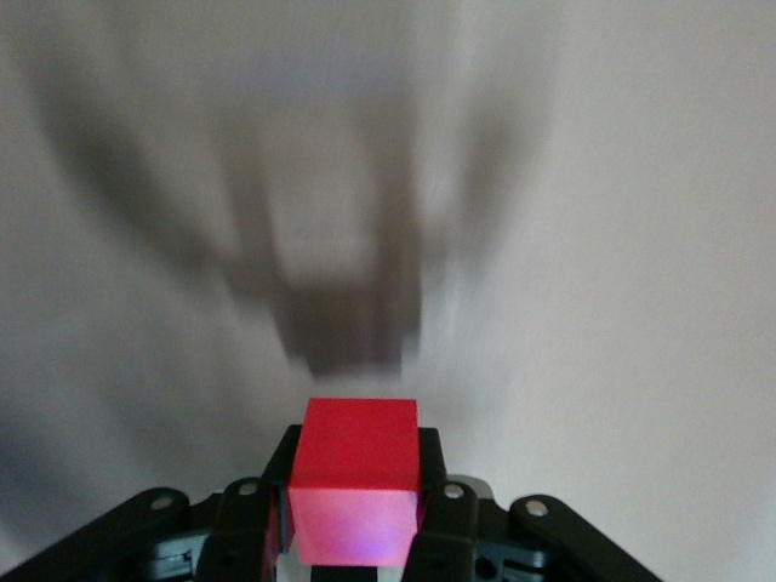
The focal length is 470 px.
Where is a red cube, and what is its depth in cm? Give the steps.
Location: (358, 473)
Endpoints: (289, 481), (420, 483)
Apparent span = √((420 - 289)² + (483 - 481)²) = 131 px
Actual span ≈ 3.3 cm
Depth = focal length · actual span / apparent span = 470 · 3.3 / 131 = 11.8 cm
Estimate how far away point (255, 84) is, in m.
0.123
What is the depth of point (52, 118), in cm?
12.7
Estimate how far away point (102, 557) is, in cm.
9.2
